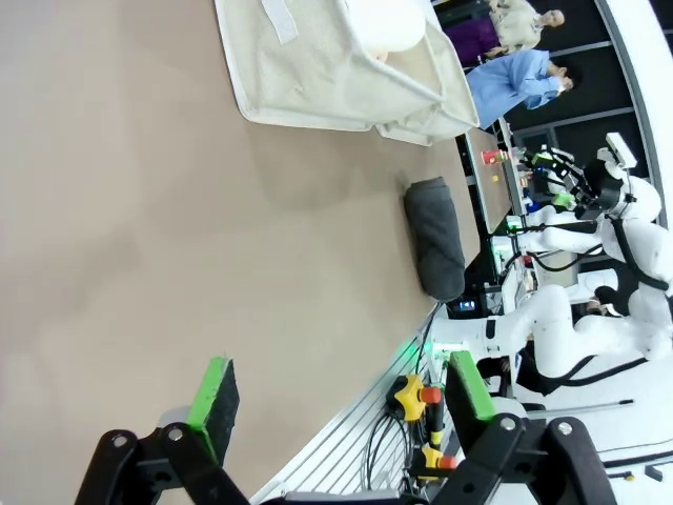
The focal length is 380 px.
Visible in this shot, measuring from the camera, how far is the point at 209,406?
4.10 inches

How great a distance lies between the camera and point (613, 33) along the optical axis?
9.314ft

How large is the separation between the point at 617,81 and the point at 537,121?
1.103 meters

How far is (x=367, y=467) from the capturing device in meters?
0.675

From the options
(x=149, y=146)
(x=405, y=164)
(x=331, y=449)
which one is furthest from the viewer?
(x=405, y=164)

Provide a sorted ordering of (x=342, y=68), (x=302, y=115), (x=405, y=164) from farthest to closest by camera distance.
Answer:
(x=405, y=164) → (x=302, y=115) → (x=342, y=68)

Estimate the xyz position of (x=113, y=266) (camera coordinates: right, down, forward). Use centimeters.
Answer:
(-14.6, 0.6, 22.0)

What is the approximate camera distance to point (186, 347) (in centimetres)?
25.8

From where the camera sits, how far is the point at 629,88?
2.921 m

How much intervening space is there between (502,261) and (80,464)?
215.2 centimetres

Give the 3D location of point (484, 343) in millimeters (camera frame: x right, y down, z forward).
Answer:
(392, 225, 942)

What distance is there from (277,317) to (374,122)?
0.297m

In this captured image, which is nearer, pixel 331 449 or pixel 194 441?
pixel 194 441

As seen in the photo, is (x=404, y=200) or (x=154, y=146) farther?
(x=404, y=200)

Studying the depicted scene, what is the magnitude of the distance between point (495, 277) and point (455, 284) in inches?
59.03

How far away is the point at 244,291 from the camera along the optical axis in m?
0.317

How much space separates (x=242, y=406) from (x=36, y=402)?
0.167 m

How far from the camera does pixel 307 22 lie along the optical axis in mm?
283

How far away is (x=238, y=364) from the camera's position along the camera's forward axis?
29.6cm

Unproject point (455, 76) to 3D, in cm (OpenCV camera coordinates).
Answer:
(26.4, -40.1, 74.8)

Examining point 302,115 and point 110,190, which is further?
point 302,115

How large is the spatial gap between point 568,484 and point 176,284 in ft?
0.856

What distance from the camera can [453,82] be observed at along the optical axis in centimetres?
75.0
